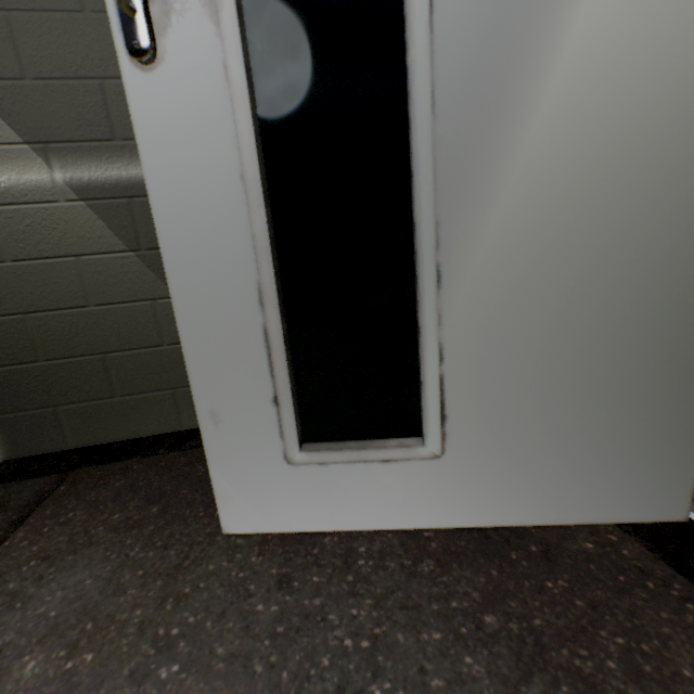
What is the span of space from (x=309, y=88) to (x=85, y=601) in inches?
40.1

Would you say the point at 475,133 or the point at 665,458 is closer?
the point at 475,133

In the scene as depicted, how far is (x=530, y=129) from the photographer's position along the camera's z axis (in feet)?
1.78

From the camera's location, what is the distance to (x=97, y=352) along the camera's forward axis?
1220mm

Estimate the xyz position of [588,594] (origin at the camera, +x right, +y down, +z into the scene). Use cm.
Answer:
(41, 42, 59)

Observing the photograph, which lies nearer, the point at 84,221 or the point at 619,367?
the point at 619,367

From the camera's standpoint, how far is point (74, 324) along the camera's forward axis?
119 cm

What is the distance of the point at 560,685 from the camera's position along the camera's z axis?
47cm

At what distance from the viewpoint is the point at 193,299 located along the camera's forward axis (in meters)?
0.65

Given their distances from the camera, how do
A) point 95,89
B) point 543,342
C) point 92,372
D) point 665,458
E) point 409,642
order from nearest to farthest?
point 409,642
point 543,342
point 665,458
point 95,89
point 92,372

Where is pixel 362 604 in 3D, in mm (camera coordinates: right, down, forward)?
(28, 451, 608)

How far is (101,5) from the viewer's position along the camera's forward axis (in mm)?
1009

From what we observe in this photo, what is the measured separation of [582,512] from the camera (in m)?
0.71

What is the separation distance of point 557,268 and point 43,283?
1465 millimetres

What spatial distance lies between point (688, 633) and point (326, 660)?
0.54 m

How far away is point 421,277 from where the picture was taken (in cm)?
60

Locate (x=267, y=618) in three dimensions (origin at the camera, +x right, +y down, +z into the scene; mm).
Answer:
(-138, 469, 599)

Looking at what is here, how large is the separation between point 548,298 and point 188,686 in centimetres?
83

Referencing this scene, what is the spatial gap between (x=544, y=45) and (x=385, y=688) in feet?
3.14

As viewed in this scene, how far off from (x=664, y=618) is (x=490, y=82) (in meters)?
0.87

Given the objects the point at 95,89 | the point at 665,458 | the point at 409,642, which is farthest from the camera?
the point at 95,89

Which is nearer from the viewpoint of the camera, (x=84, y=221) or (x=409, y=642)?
(x=409, y=642)

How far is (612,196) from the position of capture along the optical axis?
0.56 meters
